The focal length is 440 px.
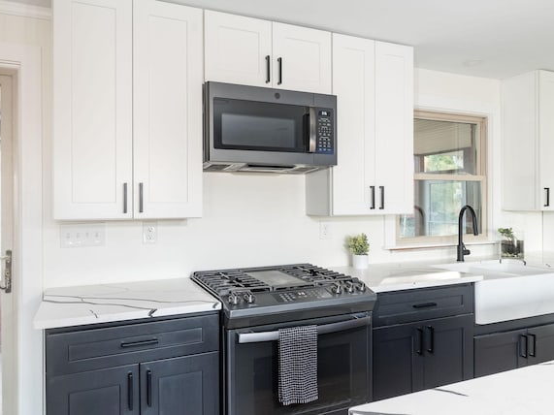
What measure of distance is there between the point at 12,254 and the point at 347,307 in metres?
1.76

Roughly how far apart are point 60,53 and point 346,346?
1936mm

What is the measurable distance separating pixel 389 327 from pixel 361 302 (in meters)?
0.33

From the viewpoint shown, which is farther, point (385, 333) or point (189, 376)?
point (385, 333)

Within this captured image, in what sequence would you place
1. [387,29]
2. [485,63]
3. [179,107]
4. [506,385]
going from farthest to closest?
[485,63] → [387,29] → [179,107] → [506,385]

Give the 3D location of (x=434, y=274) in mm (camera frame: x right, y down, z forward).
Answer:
(950, 408, 2688)

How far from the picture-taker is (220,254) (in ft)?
8.63

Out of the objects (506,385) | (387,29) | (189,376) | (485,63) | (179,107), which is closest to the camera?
(506,385)

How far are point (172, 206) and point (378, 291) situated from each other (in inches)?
45.9

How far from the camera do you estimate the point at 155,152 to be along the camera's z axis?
7.11 ft

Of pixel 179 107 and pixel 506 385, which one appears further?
pixel 179 107

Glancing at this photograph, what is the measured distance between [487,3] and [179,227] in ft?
6.69

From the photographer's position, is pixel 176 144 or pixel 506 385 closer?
pixel 506 385

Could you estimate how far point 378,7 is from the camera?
2324 millimetres

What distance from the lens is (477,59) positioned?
10.3 feet

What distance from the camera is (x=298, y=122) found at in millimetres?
2399

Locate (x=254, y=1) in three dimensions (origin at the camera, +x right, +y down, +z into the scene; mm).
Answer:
(-114, -1045, 2224)

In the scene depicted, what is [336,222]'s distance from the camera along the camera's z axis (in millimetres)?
2974

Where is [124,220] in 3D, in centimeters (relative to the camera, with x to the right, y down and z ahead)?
(-83, 7, 236)

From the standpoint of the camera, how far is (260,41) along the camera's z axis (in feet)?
7.83

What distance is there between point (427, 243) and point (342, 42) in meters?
1.63

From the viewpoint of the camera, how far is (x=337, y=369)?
2156 millimetres

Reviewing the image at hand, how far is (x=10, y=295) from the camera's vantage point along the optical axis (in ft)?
7.43
